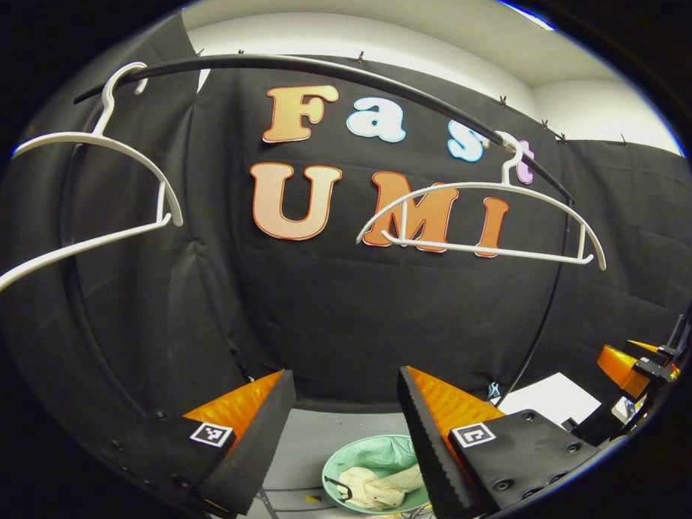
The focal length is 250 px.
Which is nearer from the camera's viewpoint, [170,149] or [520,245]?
[170,149]

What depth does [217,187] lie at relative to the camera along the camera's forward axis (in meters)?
0.797

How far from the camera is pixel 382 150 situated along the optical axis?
798 millimetres

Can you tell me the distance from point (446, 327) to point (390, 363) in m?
0.326

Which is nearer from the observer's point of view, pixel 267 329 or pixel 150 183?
pixel 150 183

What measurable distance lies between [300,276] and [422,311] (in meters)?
0.530

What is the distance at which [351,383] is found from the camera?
1048 millimetres

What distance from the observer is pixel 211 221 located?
2.710ft

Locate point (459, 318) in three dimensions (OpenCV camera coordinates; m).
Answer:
(0.510, 0.297, 0.966)

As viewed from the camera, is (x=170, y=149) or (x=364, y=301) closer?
(x=170, y=149)

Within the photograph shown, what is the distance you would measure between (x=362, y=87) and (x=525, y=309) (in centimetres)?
138.5

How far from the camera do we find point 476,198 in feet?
2.768

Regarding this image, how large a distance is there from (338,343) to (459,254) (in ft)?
2.170

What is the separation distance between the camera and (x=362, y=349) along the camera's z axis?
99.9cm

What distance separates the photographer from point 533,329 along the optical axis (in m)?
0.984

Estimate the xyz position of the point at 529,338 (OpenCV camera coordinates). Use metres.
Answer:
(1.042, 0.503, 1.001)

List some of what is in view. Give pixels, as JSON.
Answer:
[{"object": "cream garment", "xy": [378, 485]}, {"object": "black rail", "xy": [318, 69]}, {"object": "pale green laundry hamper", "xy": [385, 451]}]

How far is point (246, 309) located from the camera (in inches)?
37.73
